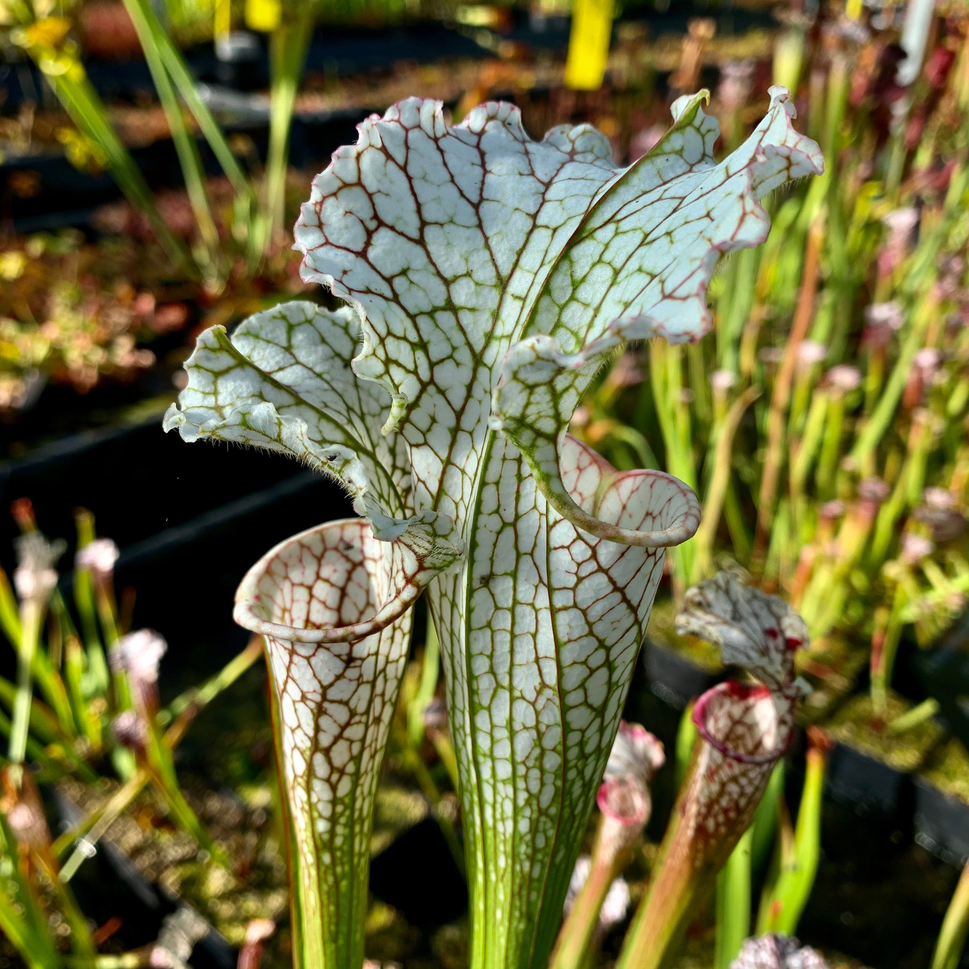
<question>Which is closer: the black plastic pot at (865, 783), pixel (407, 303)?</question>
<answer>pixel (407, 303)</answer>
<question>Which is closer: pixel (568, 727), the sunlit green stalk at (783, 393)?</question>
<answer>pixel (568, 727)</answer>
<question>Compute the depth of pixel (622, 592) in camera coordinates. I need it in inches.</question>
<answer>28.0 in</answer>
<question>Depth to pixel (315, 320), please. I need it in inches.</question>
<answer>29.3 in</answer>
